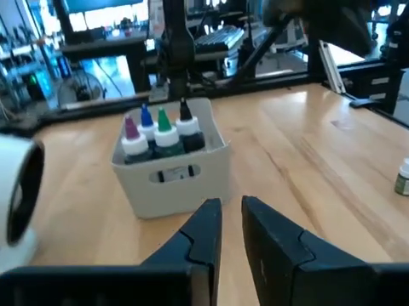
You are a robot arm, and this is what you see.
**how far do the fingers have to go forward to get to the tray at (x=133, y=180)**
181 mm.

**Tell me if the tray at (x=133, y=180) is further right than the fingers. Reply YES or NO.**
NO.

